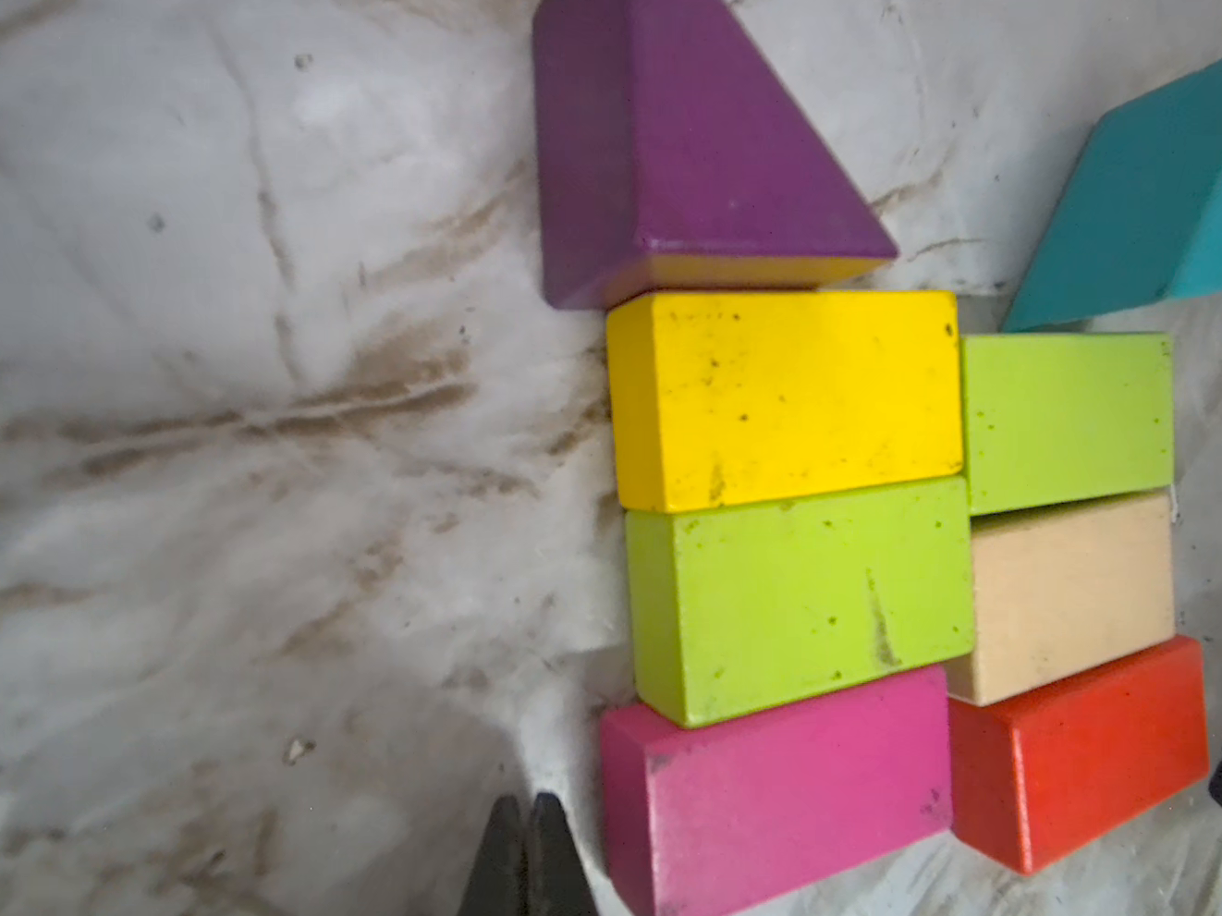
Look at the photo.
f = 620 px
Edge to edge, how wide is the lime green block located at (x=790, y=597) in cm? Roughly is fine.
Answer: 3cm
Roughly how far is the purple triangle located at (x=686, y=162) from the tan block located at (x=1074, y=589) in the actual scene in cm? Roughly is fine.
Answer: 11cm
From where this photo was taken, how far away is the purple triangle located at (x=686, y=162) in cm? Roughly is fine.
Answer: 7cm
